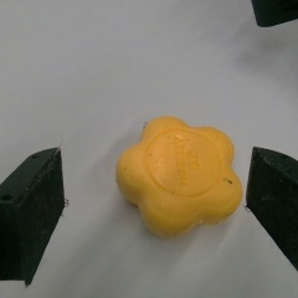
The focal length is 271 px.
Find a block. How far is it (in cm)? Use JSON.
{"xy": [180, 173], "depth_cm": 13.2}
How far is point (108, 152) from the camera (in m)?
0.177
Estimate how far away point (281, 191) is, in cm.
8.2
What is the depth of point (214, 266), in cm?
14.3
